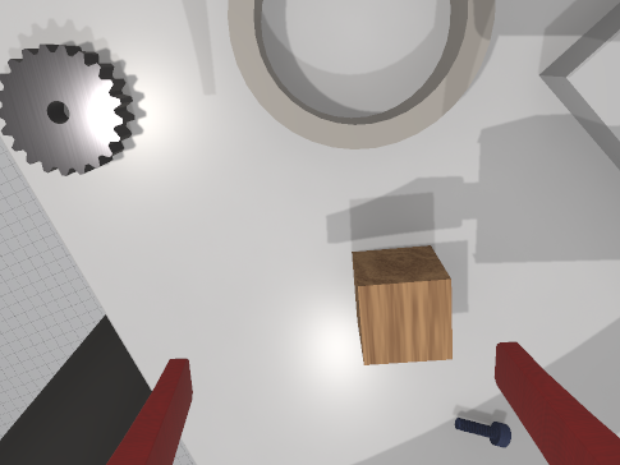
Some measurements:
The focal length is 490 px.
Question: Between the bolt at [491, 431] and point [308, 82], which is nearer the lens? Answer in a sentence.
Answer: The nearer to the camera, of point [308, 82] and the bolt at [491, 431], is point [308, 82].

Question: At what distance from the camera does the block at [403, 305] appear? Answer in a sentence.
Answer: The distance from the camera to the block at [403, 305] is 0.196 metres.

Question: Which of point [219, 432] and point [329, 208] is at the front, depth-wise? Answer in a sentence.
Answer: In this photo, of point [219, 432] and point [329, 208], the one closer to the camera is point [329, 208].

